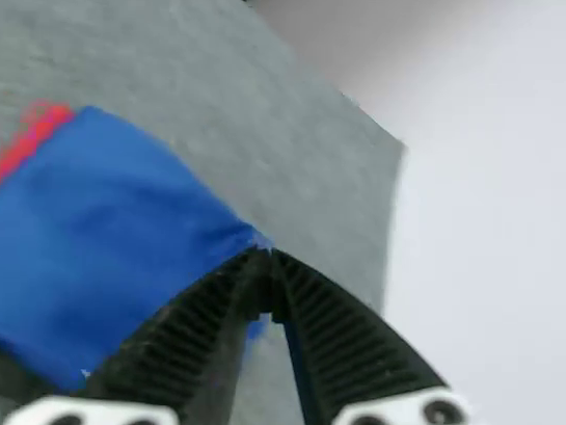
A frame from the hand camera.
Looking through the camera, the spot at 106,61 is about 13.8 inches away.
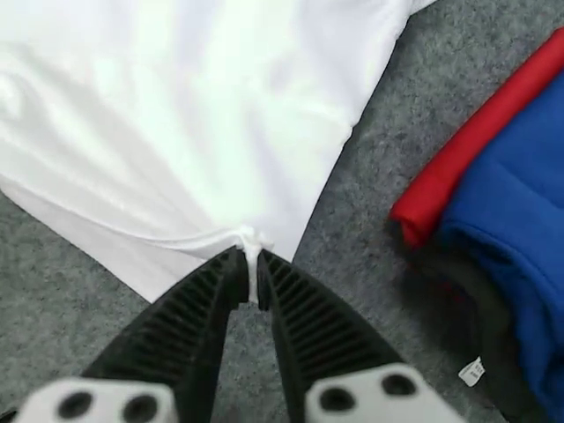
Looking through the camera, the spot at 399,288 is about 8.5 inches away.
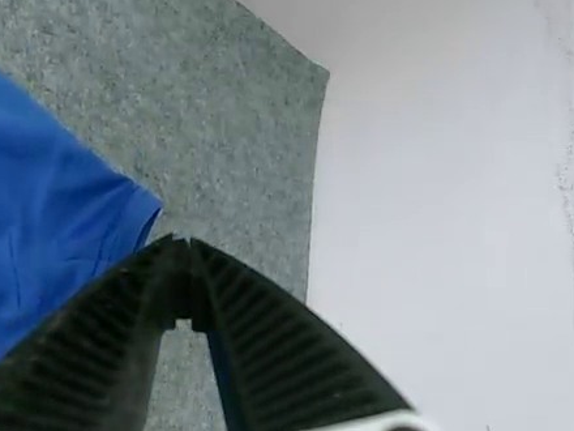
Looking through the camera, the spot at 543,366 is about 16.0 inches away.
